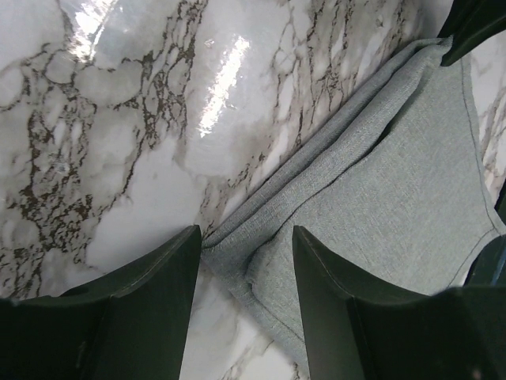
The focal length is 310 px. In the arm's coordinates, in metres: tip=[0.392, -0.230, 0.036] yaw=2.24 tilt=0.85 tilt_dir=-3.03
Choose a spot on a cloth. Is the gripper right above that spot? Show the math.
Cloth: at (385, 185)
Spot straight below the gripper: (227, 225)
Error right in the image ≈ 0.125 m
Error up in the image ≈ 0.010 m
Image right, in the arm's axes = (cos(yaw), sin(yaw)) = (cos(2.24), sin(2.24)) = (-0.620, 0.784)
Image up, in the arm's axes = (-sin(yaw), cos(yaw)) = (-0.784, -0.620)
Move = error right * image right + error up * image up = 0.125 * (-0.620, 0.784) + 0.010 * (-0.784, -0.620) = (-0.085, 0.092) m
New position = tip + move = (0.392, -0.230) + (-0.085, 0.092) = (0.307, -0.138) m
Distance to move = sqrt((-0.085)^2 + 0.092^2) = 0.125 m
Lined up (within 0.02 m)? 0.125 >= 0.02, so no
